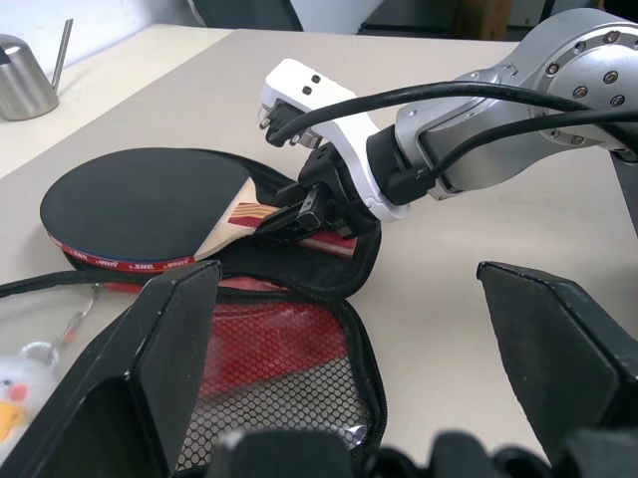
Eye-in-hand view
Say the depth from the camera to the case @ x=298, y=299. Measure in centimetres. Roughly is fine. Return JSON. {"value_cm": 25}
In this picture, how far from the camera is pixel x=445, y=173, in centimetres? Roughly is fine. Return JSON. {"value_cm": 21}
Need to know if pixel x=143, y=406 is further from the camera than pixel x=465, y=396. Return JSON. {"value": false}
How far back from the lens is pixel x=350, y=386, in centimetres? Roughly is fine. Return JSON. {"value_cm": 22}
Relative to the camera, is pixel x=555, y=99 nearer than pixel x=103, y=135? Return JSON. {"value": true}
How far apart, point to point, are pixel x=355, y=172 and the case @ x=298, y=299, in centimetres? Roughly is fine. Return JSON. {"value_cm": 9}
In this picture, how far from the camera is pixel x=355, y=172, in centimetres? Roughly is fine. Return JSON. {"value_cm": 22}
